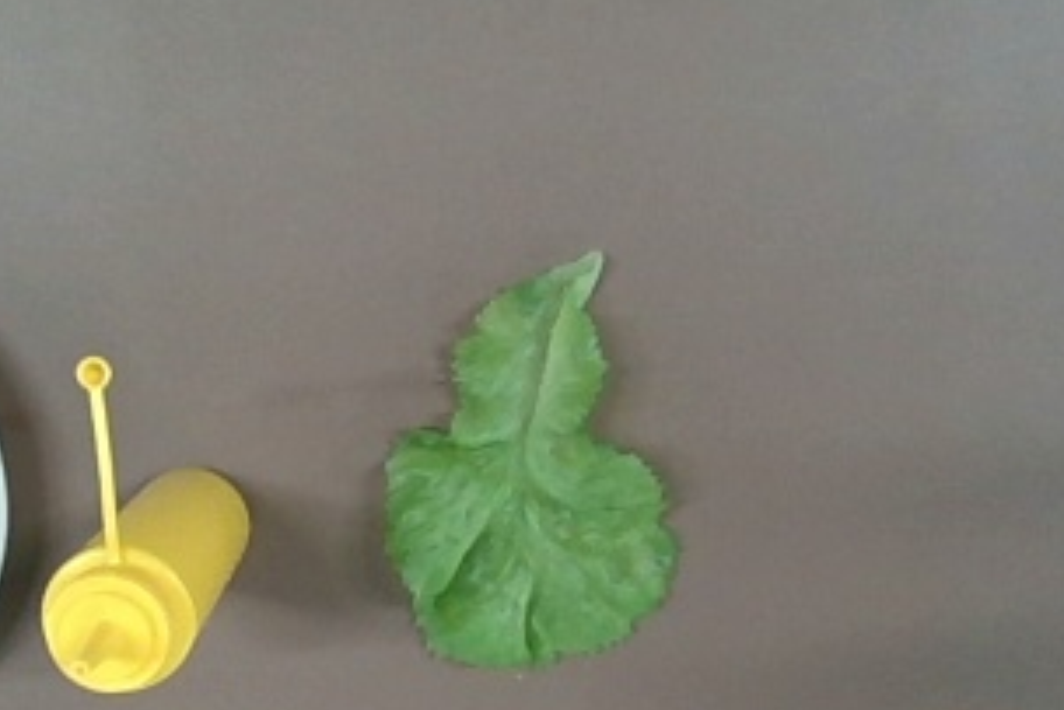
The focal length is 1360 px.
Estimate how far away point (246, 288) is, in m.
0.54
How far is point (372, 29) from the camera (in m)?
0.51
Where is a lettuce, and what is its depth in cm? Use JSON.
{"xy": [533, 501], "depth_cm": 53.5}
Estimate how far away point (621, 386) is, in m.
0.55
